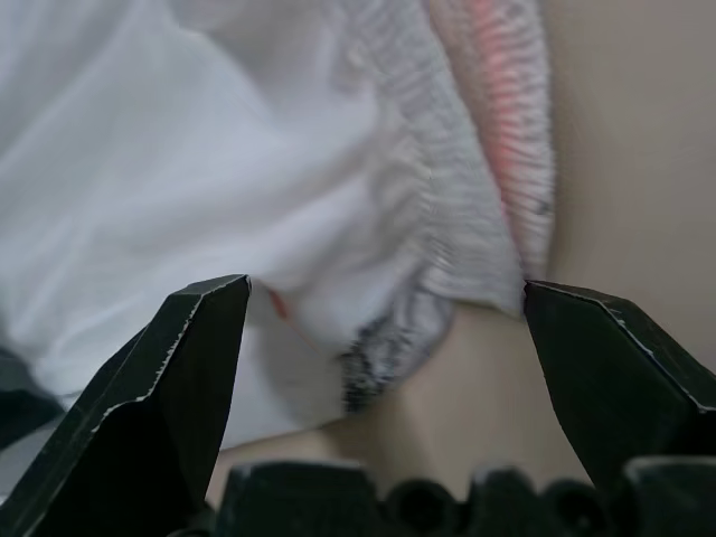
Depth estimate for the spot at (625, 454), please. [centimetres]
6.9 centimetres
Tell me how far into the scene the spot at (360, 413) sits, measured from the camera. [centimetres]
11.6 centimetres
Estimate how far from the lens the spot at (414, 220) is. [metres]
0.102 metres
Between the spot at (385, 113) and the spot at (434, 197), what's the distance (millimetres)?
21 millimetres
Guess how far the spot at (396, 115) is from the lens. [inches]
3.7 inches
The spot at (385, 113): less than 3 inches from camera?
no
